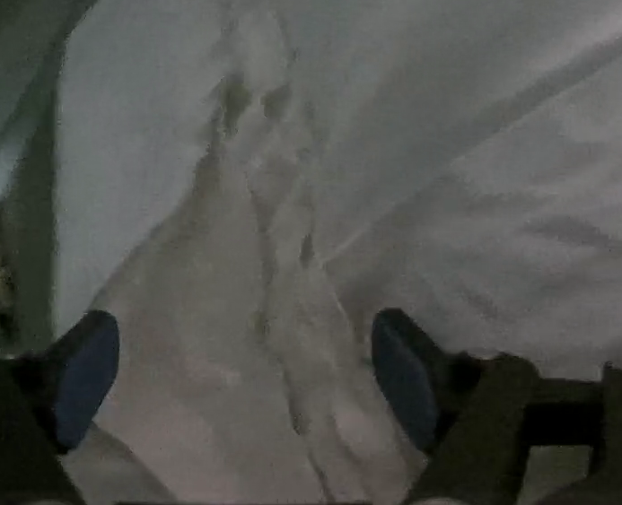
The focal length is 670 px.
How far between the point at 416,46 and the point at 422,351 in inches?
3.57

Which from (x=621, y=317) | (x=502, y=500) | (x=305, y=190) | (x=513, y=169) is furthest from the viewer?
(x=305, y=190)

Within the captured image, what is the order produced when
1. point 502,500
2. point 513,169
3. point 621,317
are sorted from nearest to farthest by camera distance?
point 502,500
point 621,317
point 513,169

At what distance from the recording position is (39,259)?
51.1cm

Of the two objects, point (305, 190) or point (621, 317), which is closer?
point (621, 317)

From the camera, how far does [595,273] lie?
12.3cm

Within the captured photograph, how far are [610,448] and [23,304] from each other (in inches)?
21.41

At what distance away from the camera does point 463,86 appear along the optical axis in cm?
15.5

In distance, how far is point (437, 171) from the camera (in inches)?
6.34

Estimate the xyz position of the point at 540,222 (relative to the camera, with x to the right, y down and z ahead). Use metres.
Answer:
(0.048, -0.005, 0.134)

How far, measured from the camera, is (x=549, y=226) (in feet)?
0.435

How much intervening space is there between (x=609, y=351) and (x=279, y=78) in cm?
14.5

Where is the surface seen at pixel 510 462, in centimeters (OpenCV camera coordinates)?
(2.3, 2.4, 7.2)

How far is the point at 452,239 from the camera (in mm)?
156

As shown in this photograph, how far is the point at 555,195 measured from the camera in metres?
0.131

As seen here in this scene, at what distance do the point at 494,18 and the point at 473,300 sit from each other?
0.215 ft

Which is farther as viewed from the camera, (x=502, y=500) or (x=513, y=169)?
(x=513, y=169)

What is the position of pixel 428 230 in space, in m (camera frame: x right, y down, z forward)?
(0.029, -0.005, 0.162)

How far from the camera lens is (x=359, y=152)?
185mm

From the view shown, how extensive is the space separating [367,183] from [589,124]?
7.0 cm

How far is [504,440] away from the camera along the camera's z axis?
2.97 inches

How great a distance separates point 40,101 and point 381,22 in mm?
452
